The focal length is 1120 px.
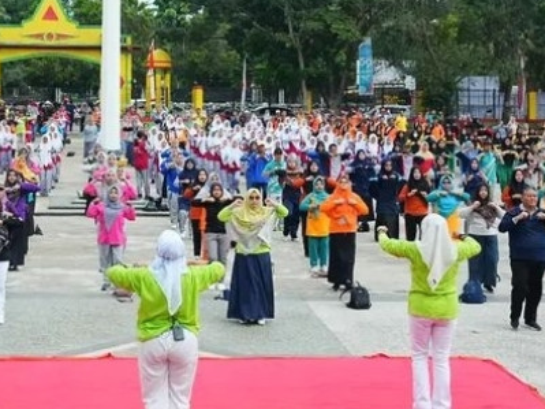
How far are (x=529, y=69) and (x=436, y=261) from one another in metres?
42.7

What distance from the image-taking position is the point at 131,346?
11248 millimetres

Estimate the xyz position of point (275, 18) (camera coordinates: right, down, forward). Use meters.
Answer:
(0.09, -7.46, 45.35)

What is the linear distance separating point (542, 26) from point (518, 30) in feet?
2.91

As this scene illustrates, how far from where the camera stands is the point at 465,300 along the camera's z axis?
14271 millimetres

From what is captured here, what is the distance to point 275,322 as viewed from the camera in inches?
504

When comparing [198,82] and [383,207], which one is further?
[198,82]

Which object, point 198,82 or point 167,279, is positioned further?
point 198,82

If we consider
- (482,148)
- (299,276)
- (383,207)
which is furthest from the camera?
(482,148)

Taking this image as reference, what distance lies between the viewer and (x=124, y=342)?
1143 centimetres

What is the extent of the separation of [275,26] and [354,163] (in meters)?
26.9

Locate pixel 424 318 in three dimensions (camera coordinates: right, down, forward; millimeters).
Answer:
(1041, 789, 8130)

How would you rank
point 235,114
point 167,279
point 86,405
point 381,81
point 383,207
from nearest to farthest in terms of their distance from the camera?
point 167,279 < point 86,405 < point 383,207 < point 235,114 < point 381,81

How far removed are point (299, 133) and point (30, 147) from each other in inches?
239

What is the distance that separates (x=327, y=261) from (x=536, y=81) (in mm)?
35233

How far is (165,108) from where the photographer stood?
4229 cm

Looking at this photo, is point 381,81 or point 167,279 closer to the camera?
point 167,279

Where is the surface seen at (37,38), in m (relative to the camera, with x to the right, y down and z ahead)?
(-8.63, -6.10, 40.60)

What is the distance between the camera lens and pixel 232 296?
12569 mm

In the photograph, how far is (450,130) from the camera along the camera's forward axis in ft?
104

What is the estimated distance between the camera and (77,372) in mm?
8939

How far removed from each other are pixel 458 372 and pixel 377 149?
1258cm

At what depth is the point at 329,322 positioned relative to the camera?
13.0 meters
